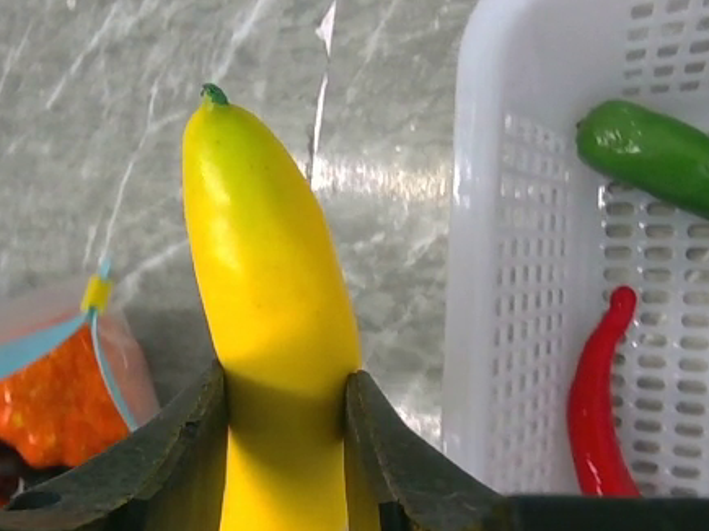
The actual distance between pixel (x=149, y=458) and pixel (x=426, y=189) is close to 254 millimeters.
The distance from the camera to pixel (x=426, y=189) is 326 millimeters.
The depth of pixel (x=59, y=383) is 298 millimeters.
